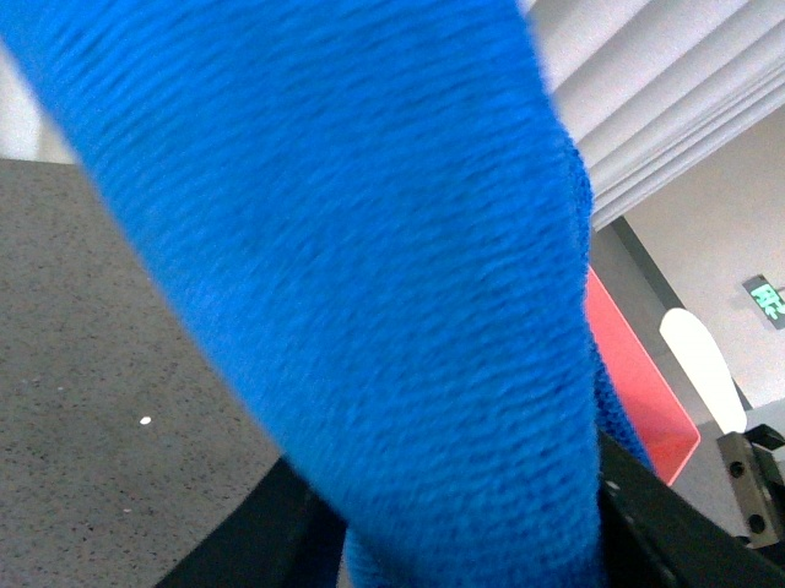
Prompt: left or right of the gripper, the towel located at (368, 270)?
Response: Left

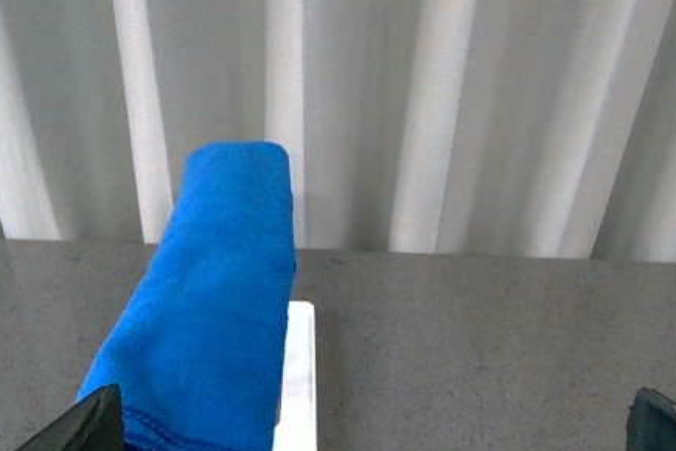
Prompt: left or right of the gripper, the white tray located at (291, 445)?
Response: Left

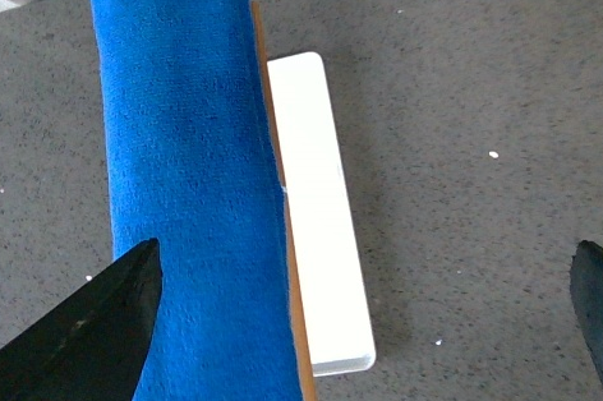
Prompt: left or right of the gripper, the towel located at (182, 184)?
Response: Left

